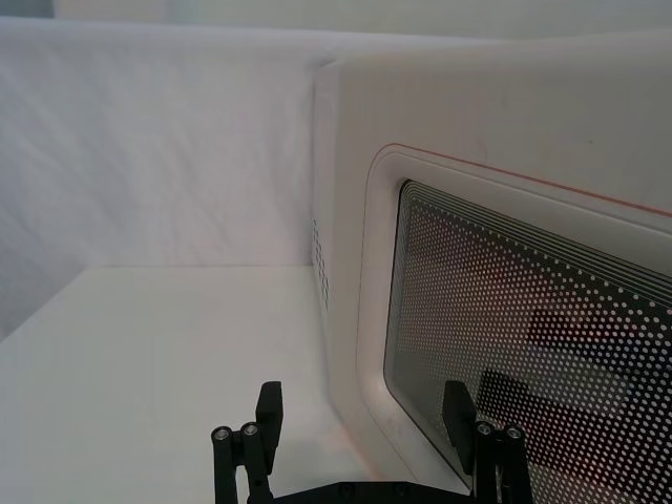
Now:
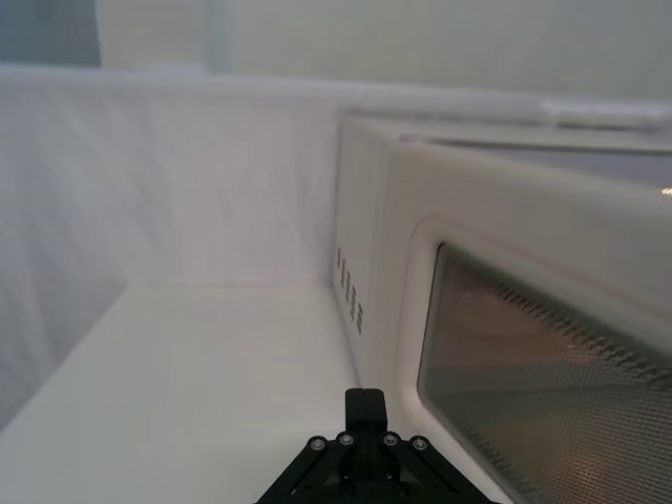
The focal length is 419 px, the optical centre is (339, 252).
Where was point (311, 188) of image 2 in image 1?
[284, 154]
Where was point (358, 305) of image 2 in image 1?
[325, 277]
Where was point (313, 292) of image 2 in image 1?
[291, 272]
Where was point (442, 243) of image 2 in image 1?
[406, 179]
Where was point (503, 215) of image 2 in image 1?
[477, 114]
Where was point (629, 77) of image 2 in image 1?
[648, 27]
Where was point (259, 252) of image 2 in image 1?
[230, 228]
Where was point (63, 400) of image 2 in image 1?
out of view
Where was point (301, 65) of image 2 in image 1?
[274, 18]
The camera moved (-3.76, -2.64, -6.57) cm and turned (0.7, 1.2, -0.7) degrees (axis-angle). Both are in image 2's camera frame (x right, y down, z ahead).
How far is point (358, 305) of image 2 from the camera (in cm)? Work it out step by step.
In image 1: (325, 277)
Lens distortion: small
With the camera's turn undone = (325, 277) rotated by (-0.7, -1.2, 0.7) degrees = (316, 282)
Parallax in x = 316 − 358 = -42 px
Pixels from centre = 316 − 339 = -23 px
Depth = (focal length × move right − pixels from centre × move ahead) ÷ parallax = (419 × (-3.76) − (-23) × (-6.57)) ÷ (-42) = (-1575.44 − 151.11) ÷ (-42) = -1726.55 ÷ (-42) = 41.1 cm
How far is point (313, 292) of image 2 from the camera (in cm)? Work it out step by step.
In image 1: (291, 272)
Lens distortion: small
With the camera's turn undone = (291, 272) rotated by (-0.7, -1.2, 0.7) degrees = (282, 277)
Parallax in x = 282 − 313 = -31 px
Pixels from centre = 282 − 339 = -57 px
Depth = (focal length × move right − pixels from centre × move ahead) ÷ parallax = (419 × (-3.76) − (-57) × (-6.57)) ÷ (-31) = (-1575.44 − 374.49) ÷ (-31) = -1949.93 ÷ (-31) = 62.9 cm
